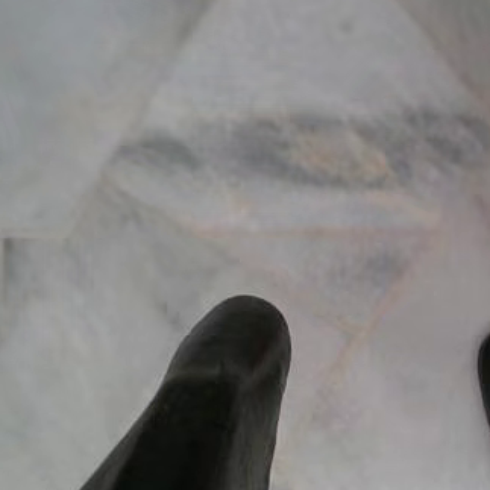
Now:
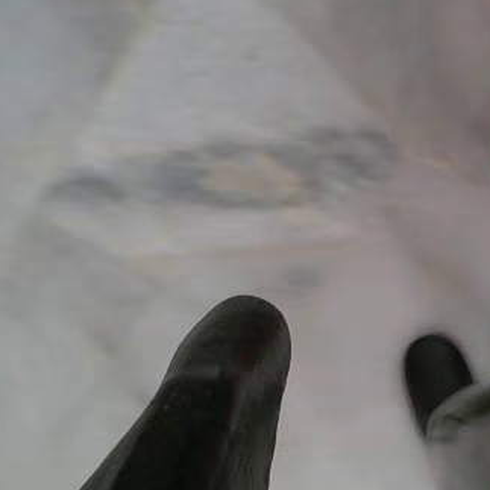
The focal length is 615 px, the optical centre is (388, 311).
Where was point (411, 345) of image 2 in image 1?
[489, 337]
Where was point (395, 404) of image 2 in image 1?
[471, 401]
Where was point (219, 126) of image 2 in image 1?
[306, 97]
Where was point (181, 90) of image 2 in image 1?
[268, 55]
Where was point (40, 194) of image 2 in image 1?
[108, 155]
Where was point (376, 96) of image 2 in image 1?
[476, 79]
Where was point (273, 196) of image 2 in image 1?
[360, 176]
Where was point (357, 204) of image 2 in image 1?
[447, 191]
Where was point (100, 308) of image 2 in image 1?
[168, 280]
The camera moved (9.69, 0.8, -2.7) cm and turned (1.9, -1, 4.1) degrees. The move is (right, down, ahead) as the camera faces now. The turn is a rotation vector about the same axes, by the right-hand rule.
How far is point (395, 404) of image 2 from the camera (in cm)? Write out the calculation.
Same point in image 1: (471, 401)
Lens distortion: small
Without the rotation = (471, 401) rotated by (-1.9, 1, -4.1) degrees = (489, 416)
Disparity in x = 489 − 395 = 94 px
Pixels from centre = 489 − 388 = 101 px
Depth = (focal length × move right − pixels from centre × move ahead) ÷ disparity = (615 × 9.69 − 101 × (-2.7)) ÷ 94 = (5959.35 − (-272.7)) ÷ 94 = 6232.05 ÷ 94 = 66.3 cm
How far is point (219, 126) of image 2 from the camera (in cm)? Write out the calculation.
Same point in image 1: (306, 97)
Lens distortion: small
Without the rotation = (306, 97) rotated by (-1.9, 1, -4.1) degrees = (304, 126)
Disparity in x = 304 − 219 = 85 px
Pixels from centre = 304 − 388 = -84 px
Depth = (focal length × move right − pixels from centre × move ahead) ÷ disparity = (615 × 9.69 − (-84) × (-2.7)) ÷ 85 = (5959.35 − 226.8) ÷ 85 = 5732.55 ÷ 85 = 67.4 cm
